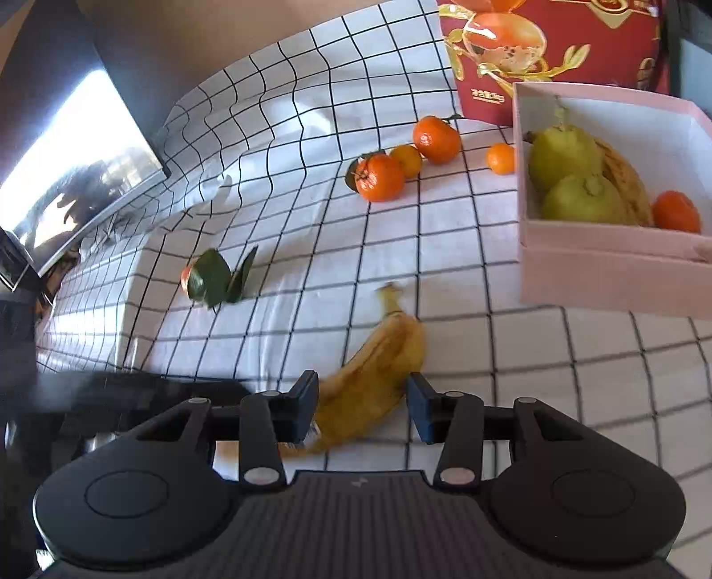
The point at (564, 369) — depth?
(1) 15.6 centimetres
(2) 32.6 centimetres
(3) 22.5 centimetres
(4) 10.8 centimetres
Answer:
(1)
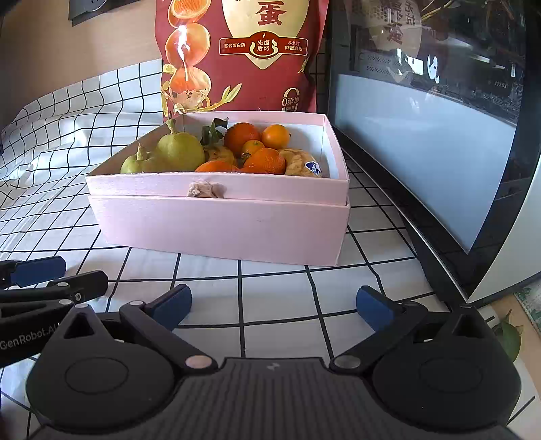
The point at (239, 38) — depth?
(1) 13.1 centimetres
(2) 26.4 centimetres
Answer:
(2)
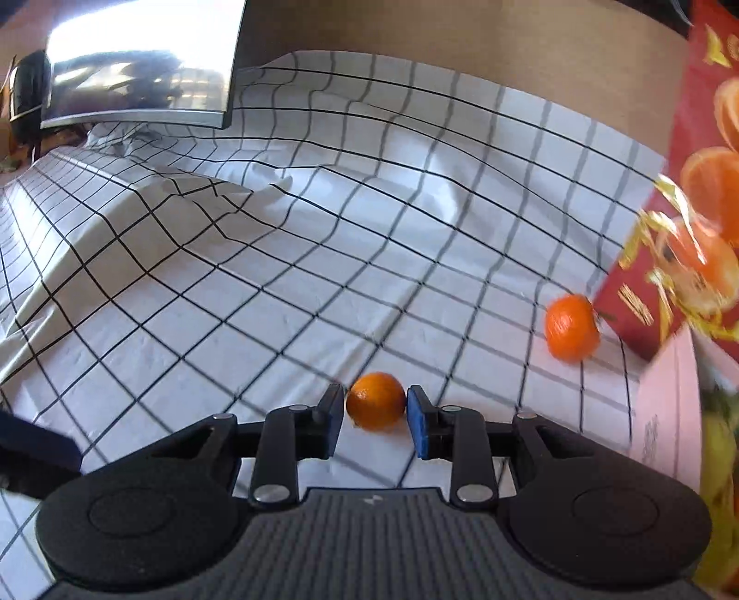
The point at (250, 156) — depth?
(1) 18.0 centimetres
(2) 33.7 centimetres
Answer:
(2)
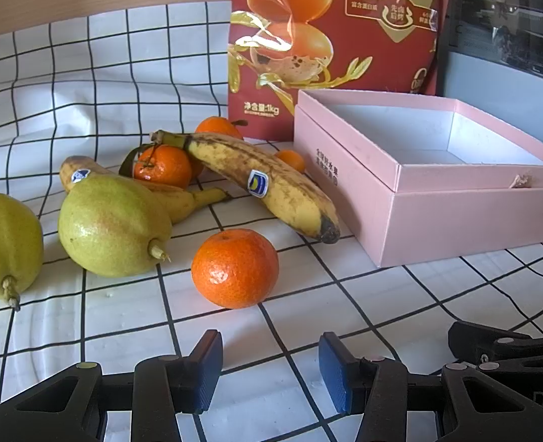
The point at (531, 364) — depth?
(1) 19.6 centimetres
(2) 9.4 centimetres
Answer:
(2)
